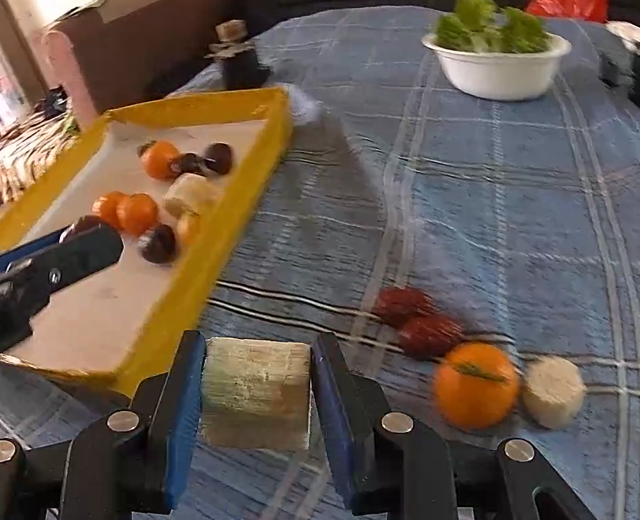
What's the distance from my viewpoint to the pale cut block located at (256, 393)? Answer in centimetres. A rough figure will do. 11 centimetres
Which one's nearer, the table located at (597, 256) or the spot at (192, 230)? The table located at (597, 256)
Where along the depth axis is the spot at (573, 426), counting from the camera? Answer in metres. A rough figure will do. 0.16 metres
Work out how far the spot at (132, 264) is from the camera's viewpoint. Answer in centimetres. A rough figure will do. 29 centimetres
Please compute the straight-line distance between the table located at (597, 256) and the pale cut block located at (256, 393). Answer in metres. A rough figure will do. 0.22 metres
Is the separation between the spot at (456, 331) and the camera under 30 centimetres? Yep
